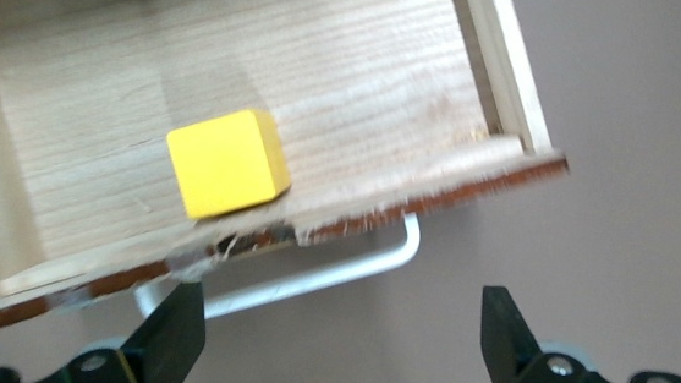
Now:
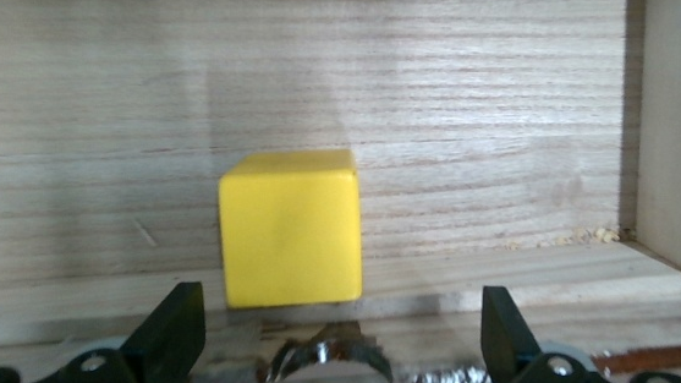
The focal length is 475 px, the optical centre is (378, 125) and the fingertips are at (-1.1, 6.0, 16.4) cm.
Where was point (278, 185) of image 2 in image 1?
[203, 129]
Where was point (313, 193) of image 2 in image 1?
[228, 129]
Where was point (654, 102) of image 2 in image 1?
[478, 24]
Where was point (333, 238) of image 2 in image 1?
[248, 158]
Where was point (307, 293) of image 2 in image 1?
[238, 199]
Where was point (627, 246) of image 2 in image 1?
[494, 137]
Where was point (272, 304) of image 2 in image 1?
[217, 211]
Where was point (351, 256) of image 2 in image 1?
[261, 167]
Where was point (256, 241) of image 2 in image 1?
[196, 171]
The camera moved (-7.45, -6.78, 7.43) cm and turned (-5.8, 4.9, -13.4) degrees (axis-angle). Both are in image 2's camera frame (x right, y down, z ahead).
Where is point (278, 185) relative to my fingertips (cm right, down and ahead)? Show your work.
Match in image 1: (203, 129)
Lens distortion: small
With the camera's turn undone = (203, 129) rotated by (5.8, -4.9, 13.4) degrees = (164, 33)
Parallax in y = 33 - 185 = -152 px
Pixels from centre = 33 - 125 = -92 px
Depth = (focal length × move down - pixels from centre × move ahead) / parallax = (475 × (-6.78) - (-92) × 7.43) / (-152) = (-3220.5 - (-683.56)) / (-152) = -2536.94 / (-152) = 16.7 cm
Right of the camera = (x - centre x) × depth / focal length = (278 - 378) × 16.7 / 475 = -3.5 cm
Down from the camera = (y - centre y) × depth / focal length = (185 - 125) × 16.7 / 475 = 2.1 cm
From the fingertips = (right, down, depth) - fingertips = (-3.5, 2.1, 16.7) - (-1.1, 6.0, 16.4) = (-2.4, -3.9, 0.3) cm
Between the fingers? no
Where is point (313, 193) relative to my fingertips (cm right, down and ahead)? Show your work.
Match in image 1: (228, 129)
Lens distortion: small
With the camera's turn undone = (228, 129) rotated by (5.8, -4.9, 13.4) degrees = (190, 39)
Parallax in y = 39 - 193 = -154 px
Pixels from centre = 39 - 125 = -86 px
Depth = (focal length × move down - pixels from centre × move ahead) / parallax = (475 × (-6.78) - (-86) × 7.43) / (-154) = (-3220.5 - (-638.98)) / (-154) = -2581.52 / (-154) = 16.8 cm
Right of the camera = (x - centre x) × depth / focal length = (313 - 378) × 16.8 / 475 = -2.3 cm
Down from the camera = (y - centre y) × depth / focal length = (193 - 125) × 16.8 / 475 = 2.4 cm
From the fingertips = (right, down, depth) - fingertips = (-2.3, 2.4, 16.8) - (-1.1, 6.0, 16.4) = (-1.2, -3.6, 0.4) cm
Between the fingers? no
